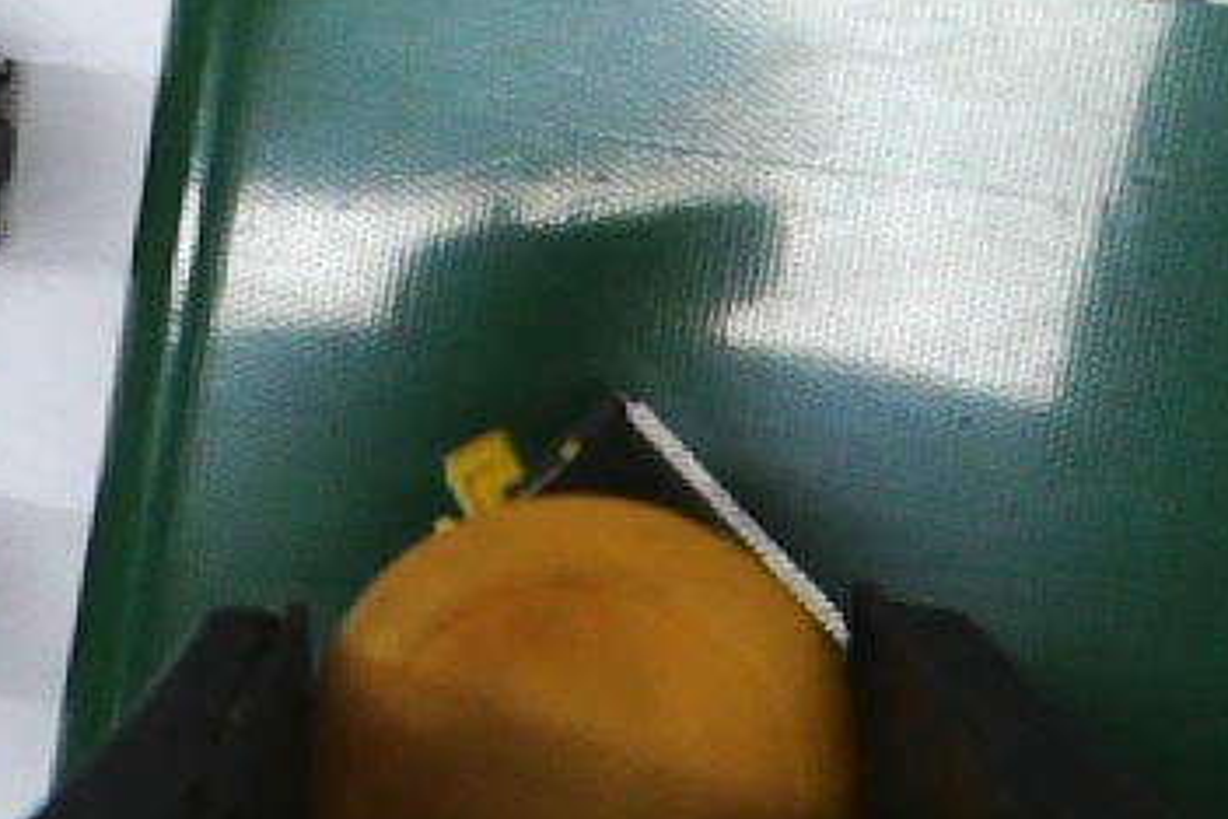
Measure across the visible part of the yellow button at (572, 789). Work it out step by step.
Real span ≈ 3.7 cm
Edges: (316, 789), (851, 789)
Apparent span = 851 - 316 = 535 px
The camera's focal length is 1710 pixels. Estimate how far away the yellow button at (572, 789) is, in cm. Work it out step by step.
Distance from the camera = focal length × real span / apparent span = 1710 × 3.7 / 535 = 11.8 cm
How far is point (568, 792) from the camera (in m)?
0.114
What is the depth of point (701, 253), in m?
0.185
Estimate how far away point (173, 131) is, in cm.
19.0
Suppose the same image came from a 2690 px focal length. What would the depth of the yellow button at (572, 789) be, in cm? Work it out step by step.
Distance from the camera = focal length × real span / apparent span = 2690 × 3.7 / 535 = 18.6 cm
